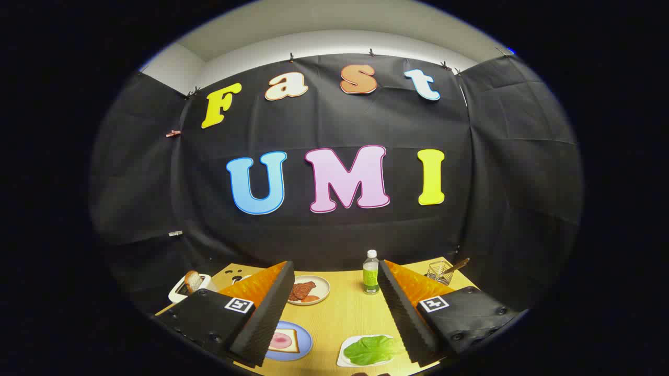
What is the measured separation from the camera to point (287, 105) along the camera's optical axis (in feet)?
2.244

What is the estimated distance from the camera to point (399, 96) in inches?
26.62

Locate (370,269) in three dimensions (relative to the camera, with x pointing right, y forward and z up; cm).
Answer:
(10.2, 49.0, -27.0)

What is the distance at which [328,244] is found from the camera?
75.1 cm

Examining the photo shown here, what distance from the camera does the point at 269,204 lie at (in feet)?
2.416

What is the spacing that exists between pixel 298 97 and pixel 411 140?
1.902ft

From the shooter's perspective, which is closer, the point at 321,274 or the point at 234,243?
the point at 321,274

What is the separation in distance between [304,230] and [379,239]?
13.52 inches

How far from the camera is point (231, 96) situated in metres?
0.685

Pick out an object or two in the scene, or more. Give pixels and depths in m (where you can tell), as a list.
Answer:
- toaster (184, 290)
- bottle (371, 273): 0.489 m
- blue plate (304, 342)
- white tray (345, 359)
- worktop (345, 313): 0.427 m
- pale plate (320, 285): 0.593 m

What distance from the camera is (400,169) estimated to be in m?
0.714

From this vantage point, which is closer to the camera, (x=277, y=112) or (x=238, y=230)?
(x=277, y=112)

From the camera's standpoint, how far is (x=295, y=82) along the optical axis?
0.671m

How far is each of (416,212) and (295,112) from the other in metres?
0.776

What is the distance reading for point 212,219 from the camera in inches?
30.24

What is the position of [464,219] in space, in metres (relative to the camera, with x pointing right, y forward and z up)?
(0.690, 0.745, -0.151)

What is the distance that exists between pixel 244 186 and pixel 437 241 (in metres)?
1.014
